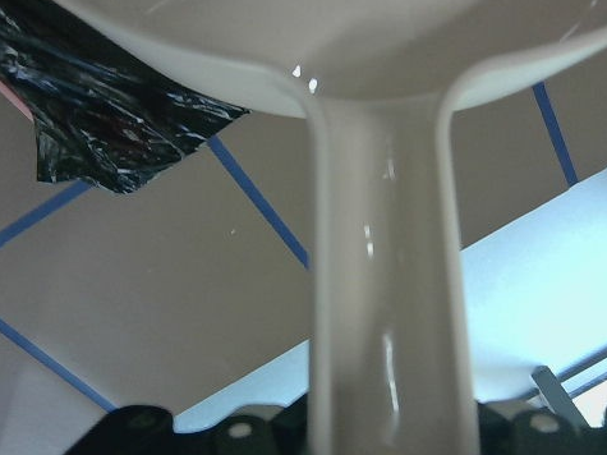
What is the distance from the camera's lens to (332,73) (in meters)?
0.205

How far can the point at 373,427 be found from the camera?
0.118 meters

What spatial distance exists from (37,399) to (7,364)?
4.7cm

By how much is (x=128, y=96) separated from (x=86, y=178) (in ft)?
0.170

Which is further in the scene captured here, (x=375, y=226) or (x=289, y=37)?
(x=289, y=37)

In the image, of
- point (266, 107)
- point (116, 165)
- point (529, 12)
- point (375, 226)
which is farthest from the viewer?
point (116, 165)

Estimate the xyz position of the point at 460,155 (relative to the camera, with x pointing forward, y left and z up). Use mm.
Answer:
(489, -130, 60)

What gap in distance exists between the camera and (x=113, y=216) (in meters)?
0.467

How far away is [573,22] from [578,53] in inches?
2.51

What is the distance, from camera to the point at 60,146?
0.322m

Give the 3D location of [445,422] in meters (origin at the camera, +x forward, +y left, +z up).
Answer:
(0.116, -0.028, -0.038)

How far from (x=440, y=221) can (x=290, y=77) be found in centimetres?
4.6

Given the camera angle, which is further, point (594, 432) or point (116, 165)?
point (116, 165)

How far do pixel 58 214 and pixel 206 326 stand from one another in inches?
6.30

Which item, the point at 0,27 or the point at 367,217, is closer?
the point at 367,217

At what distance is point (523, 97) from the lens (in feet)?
1.544

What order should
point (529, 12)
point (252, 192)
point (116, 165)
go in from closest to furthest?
point (529, 12) → point (116, 165) → point (252, 192)

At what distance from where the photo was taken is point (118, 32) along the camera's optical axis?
0.132 metres

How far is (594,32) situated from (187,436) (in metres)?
0.122

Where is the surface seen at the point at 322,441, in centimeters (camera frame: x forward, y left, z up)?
(11.1, -0.4, -4.0)

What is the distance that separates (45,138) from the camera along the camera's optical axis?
0.319 meters

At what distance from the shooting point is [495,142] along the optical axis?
1.600ft

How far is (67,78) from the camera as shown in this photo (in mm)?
307
